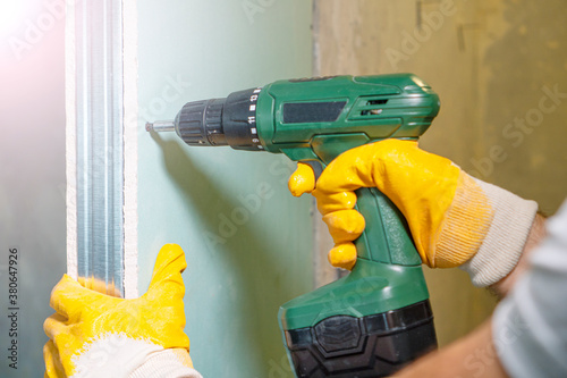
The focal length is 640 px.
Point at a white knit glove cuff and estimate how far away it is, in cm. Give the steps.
Position in the image: (501, 236)
Opposite edges: (483, 286), (515, 194)
Size in the image = sqrt((515 - 483)^2 + (286 - 194)^2) = 97 px
Physical size: about 8.0 cm
Depth = focal length * physical size / size in the image = 640 * 8.0 / 97 = 52.8 cm
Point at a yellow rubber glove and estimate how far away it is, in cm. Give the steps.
Position in the image: (419, 199)
Opposite edges: (289, 181), (530, 221)
Size in the image = sqrt((530 - 289)^2 + (221 - 181)^2) = 244 px
Physical size: about 20.0 cm
Depth = focal length * physical size / size in the image = 640 * 20.0 / 244 = 52.5 cm
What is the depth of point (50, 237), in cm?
64.4
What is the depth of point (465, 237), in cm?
52.4
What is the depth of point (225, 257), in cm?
68.6
